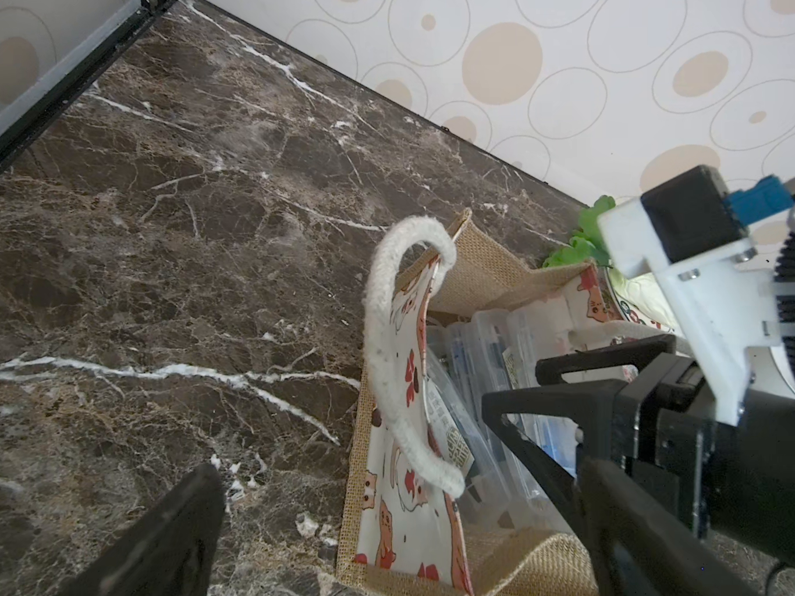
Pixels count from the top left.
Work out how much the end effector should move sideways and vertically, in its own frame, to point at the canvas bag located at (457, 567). Move 3 centimeters to the right and 11 centimeters down.
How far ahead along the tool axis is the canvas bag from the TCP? Roughly 4 centimeters.
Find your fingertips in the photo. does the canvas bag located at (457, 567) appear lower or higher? The canvas bag located at (457, 567) is lower in the photo.
